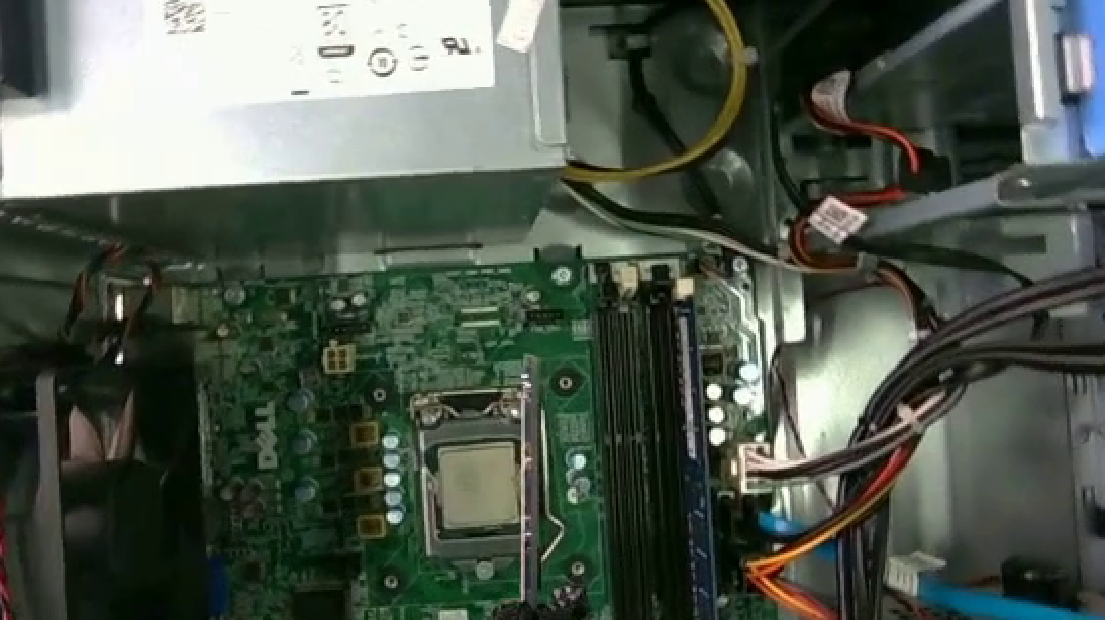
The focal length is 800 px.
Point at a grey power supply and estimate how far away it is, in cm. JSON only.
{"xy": [289, 11], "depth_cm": 18.2}
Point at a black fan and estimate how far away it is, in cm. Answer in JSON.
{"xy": [95, 526], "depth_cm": 20.1}
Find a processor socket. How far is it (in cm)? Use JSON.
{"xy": [473, 497], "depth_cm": 31.6}
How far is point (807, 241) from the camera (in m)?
0.298
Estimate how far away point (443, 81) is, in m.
0.182
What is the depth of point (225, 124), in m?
0.181
